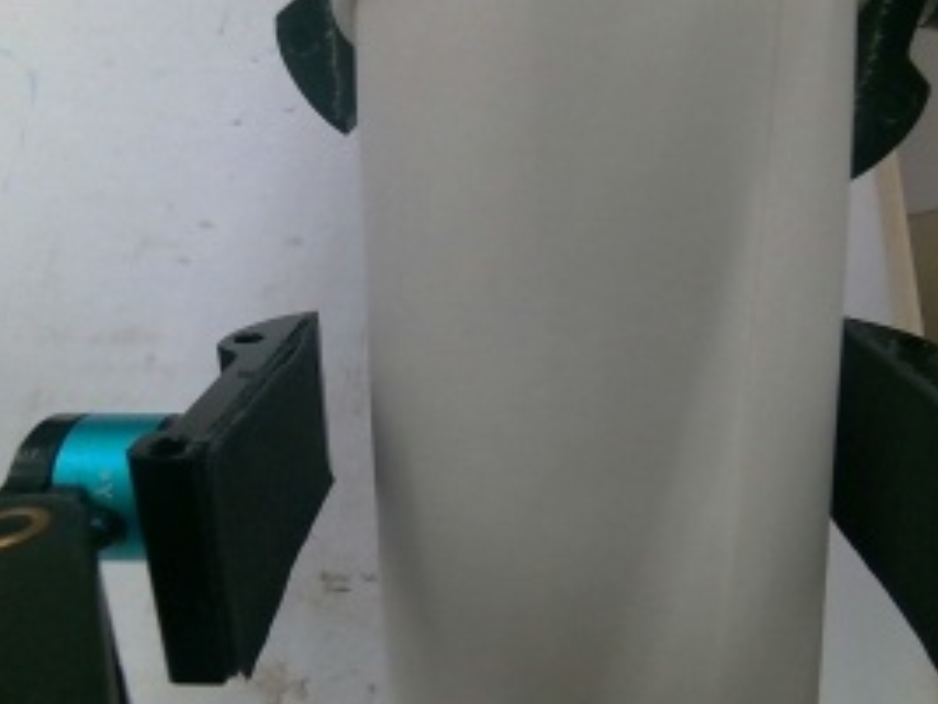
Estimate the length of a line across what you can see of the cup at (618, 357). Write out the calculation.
True size ≈ 4.5 cm
Endpoints: (369, 357), (838, 357)
Size in pixels = 838 − 369 = 469 px
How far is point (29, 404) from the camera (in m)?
0.235
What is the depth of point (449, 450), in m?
0.069
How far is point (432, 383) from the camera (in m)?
0.069
